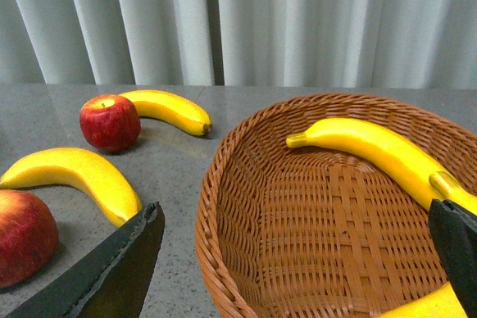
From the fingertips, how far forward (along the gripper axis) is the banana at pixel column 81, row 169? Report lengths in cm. Roughly 19.0 centimeters
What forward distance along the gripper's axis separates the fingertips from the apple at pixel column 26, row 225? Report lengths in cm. Roughly 10.0 centimeters
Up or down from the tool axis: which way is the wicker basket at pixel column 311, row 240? Down
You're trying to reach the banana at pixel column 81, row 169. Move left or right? Left
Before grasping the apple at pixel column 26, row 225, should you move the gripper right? Nope
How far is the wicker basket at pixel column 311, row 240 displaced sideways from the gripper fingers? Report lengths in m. 0.035 meters to the right
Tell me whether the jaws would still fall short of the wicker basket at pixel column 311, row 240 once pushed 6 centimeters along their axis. Yep
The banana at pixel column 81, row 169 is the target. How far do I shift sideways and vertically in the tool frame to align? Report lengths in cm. 18.8 centimeters to the left; 12.3 centimeters down
